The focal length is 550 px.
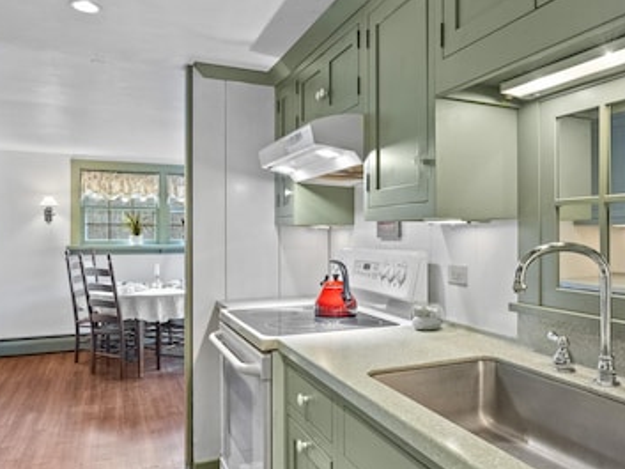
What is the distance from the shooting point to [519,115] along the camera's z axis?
5.52ft

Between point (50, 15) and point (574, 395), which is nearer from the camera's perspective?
point (574, 395)

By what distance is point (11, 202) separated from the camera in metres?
6.47

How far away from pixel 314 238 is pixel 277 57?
1034mm

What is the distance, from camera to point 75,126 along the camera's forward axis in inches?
195

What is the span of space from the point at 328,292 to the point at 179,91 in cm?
191

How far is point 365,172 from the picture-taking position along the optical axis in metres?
2.07

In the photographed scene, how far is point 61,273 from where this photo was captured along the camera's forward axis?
6.59 meters

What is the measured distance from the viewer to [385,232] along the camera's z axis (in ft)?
8.40

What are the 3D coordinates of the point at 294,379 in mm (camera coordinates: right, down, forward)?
(-50, 472, 1819)

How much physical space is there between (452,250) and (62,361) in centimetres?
514

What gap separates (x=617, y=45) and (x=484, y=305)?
39.5 inches

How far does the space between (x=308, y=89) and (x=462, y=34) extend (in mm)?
1292

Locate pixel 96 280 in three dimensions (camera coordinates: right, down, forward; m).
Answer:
(-2.18, 0.47, 5.97)

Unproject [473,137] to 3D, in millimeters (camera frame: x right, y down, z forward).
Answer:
(496, -298, 1645)

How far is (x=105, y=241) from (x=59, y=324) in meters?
1.05

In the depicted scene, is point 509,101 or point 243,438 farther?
point 243,438

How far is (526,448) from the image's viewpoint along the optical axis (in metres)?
1.40

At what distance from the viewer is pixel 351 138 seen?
2048mm

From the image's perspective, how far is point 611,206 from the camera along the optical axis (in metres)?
1.40

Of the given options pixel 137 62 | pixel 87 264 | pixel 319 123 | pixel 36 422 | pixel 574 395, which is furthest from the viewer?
pixel 87 264

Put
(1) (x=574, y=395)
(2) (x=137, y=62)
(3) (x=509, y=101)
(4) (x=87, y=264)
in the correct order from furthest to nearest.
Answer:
(4) (x=87, y=264), (2) (x=137, y=62), (3) (x=509, y=101), (1) (x=574, y=395)

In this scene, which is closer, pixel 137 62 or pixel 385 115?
pixel 385 115
